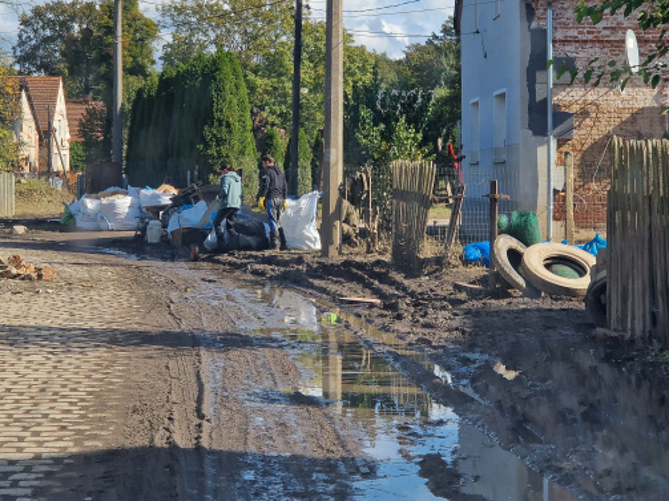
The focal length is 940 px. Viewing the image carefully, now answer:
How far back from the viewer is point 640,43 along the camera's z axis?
17.6 meters

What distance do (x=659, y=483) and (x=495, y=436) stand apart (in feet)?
4.47

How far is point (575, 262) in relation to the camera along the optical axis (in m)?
12.0

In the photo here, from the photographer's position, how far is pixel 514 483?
5.13 meters

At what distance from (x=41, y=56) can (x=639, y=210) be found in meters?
74.9

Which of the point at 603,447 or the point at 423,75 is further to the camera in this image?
the point at 423,75

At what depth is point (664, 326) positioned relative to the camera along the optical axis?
758 centimetres

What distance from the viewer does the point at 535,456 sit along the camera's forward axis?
5546mm

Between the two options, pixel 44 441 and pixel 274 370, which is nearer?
pixel 44 441

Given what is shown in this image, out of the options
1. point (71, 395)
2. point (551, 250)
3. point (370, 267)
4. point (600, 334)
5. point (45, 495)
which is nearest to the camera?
point (45, 495)

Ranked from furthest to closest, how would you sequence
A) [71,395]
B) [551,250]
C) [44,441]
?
[551,250], [71,395], [44,441]

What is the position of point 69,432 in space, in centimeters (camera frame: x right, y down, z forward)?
(-168, 116, 603)

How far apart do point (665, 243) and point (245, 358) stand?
151 inches

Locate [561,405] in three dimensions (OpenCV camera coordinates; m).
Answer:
(1.56, 1.07, 6.43)

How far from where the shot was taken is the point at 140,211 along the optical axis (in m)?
26.4

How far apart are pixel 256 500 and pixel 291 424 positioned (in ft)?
5.01

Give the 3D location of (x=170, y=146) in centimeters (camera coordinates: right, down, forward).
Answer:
(-633, -402, 3627)

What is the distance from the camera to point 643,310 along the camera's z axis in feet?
25.8

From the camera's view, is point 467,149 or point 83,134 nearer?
point 467,149

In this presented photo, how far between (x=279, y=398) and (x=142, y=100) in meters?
34.7

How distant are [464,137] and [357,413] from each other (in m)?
17.2

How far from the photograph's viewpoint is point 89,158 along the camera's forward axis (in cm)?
5413

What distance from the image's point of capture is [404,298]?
12259 millimetres
